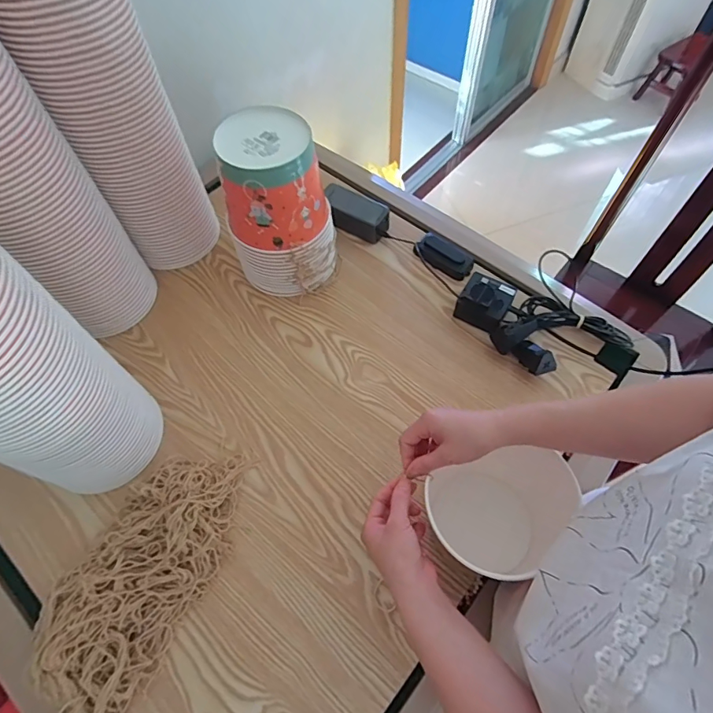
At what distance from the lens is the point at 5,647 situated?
530 millimetres

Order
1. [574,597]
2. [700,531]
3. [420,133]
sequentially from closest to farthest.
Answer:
[700,531]
[574,597]
[420,133]

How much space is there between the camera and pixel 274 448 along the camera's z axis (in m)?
0.643

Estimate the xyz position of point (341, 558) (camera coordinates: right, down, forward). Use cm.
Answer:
(-1.9, 25.9, 57.1)

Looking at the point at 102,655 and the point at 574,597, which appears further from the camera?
the point at 102,655

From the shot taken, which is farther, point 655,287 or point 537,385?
point 655,287

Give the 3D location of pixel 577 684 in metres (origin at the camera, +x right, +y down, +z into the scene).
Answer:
(0.140, 0.208, 0.276)

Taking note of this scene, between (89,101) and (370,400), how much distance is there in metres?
0.531

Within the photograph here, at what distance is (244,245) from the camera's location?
0.701 metres

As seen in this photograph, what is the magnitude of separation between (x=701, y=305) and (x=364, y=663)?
7.610 ft

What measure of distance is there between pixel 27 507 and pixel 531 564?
67.5cm

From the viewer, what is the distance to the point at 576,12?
2174mm

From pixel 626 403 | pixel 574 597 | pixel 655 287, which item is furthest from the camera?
pixel 655 287

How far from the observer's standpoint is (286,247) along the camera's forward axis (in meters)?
0.681

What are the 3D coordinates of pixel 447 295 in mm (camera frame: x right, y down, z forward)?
(156, -103, 766)

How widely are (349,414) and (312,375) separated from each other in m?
0.086

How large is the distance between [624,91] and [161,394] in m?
2.641

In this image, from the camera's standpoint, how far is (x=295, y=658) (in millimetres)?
520

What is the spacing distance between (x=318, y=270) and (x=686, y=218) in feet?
3.004

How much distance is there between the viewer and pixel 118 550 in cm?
53.8

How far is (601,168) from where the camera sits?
2131mm

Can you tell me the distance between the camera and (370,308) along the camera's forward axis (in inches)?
29.97

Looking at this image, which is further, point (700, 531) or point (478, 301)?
point (478, 301)
